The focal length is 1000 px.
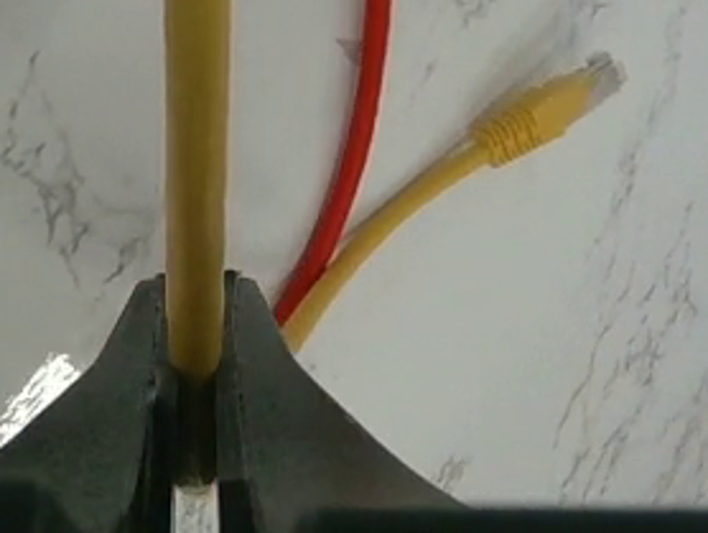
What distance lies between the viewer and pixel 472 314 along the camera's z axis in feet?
1.01

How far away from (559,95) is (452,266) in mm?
56

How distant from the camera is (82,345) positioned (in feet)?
0.71

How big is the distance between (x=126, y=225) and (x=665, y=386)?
263mm

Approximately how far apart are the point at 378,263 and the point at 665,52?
4.96 inches

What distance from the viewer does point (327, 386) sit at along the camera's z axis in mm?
276

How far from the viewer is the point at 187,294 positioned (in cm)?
10.6

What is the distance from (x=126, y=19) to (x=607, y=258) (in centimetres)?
20.5

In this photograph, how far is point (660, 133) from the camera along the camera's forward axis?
13.41 inches

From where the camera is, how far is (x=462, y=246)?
0.29m

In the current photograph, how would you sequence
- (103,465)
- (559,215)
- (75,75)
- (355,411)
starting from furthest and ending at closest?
(559,215), (355,411), (75,75), (103,465)

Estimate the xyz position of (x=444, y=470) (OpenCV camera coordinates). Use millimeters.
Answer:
(27, 64, 329)

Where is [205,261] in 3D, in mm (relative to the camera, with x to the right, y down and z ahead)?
(-16, -1, 105)

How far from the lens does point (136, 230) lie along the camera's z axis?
0.704 ft

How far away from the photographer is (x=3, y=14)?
0.18m

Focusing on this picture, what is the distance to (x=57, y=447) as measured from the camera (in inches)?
3.39

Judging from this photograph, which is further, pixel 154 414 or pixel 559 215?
pixel 559 215

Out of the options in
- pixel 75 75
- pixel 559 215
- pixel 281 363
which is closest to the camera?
pixel 281 363

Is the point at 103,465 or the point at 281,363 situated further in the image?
the point at 281,363

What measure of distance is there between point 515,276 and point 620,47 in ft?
0.25

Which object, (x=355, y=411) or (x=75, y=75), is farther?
(x=355, y=411)

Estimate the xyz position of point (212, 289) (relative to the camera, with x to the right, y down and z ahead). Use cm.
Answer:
(-1.5, 0.2, 10.7)

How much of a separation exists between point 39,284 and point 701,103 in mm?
242
